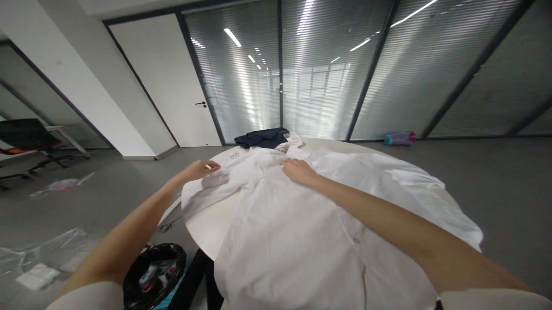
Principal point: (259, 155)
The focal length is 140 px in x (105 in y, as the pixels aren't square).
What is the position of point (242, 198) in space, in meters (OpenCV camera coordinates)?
(-0.051, 0.166, 0.398)

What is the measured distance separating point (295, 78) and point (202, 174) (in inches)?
286.25

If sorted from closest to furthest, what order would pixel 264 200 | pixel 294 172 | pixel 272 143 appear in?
pixel 264 200, pixel 294 172, pixel 272 143

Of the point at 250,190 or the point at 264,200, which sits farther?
the point at 250,190

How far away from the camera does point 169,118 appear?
2.298m

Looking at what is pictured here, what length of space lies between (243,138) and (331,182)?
1.540 ft

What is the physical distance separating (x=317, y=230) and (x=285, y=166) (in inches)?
8.79

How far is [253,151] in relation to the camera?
22.15 inches

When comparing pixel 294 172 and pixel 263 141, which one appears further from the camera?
pixel 263 141

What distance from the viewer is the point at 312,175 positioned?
0.381 meters

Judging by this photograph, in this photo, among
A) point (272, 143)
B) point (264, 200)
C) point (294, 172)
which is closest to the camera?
point (264, 200)

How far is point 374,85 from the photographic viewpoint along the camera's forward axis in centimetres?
178.8

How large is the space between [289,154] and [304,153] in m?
0.066

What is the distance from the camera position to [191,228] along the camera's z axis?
0.326 metres

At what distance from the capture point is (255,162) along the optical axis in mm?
499

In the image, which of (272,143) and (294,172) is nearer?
(294,172)

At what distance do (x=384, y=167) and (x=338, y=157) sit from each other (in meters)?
0.141

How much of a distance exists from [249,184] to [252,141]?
25.1 centimetres

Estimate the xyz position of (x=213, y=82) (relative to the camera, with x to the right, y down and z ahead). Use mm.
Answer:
(-640, -1331, 1896)

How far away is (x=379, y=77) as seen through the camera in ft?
5.783

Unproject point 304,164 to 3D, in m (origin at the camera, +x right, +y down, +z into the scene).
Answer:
(0.136, 0.038, 0.420)

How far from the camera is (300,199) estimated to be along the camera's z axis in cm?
37.0

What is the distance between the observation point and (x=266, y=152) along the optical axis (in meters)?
0.542
